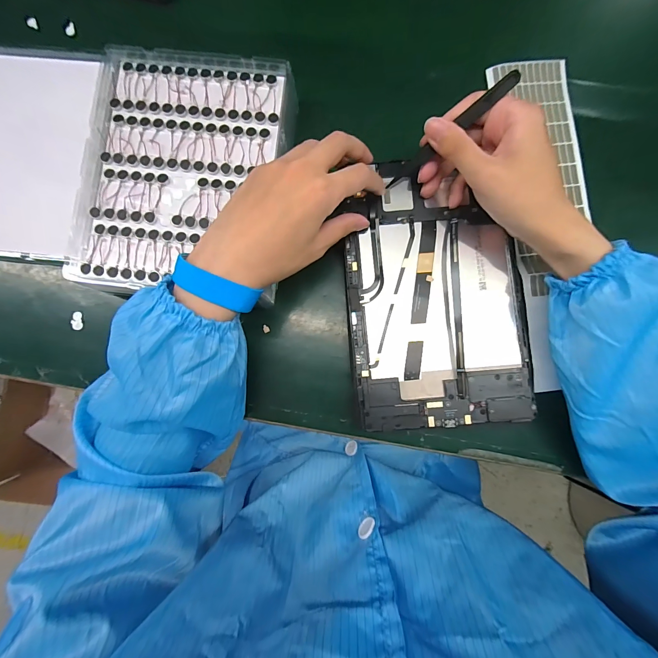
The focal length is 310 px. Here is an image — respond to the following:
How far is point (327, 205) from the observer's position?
0.735 feet

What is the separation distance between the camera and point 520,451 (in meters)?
0.286

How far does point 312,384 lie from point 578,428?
225 mm

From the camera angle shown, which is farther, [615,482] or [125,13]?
[125,13]

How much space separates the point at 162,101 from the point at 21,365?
0.929 feet

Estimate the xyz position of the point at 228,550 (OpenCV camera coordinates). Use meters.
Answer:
(-0.087, 0.192, 0.271)

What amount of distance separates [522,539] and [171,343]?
12.75 inches

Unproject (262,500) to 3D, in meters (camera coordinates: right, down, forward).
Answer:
(-0.073, 0.190, 0.347)

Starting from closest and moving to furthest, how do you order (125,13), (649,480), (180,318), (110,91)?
(180,318) < (649,480) < (110,91) < (125,13)

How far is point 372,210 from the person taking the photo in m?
0.281

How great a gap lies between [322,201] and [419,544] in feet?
0.939

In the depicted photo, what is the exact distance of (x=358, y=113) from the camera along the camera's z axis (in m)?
0.343

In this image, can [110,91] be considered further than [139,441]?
Yes

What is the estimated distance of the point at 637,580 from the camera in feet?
0.744

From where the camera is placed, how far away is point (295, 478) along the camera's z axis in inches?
14.48

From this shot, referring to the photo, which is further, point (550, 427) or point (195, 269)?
point (550, 427)

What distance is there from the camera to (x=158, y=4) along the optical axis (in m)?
0.335

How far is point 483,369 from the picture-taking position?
10.85 inches

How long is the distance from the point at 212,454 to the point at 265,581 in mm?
121

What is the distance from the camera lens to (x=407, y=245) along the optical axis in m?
0.285

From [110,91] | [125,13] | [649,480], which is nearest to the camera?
[649,480]

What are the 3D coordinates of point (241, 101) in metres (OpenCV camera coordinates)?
(-0.080, -0.206, 0.283)

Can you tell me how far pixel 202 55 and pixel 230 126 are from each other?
0.075m
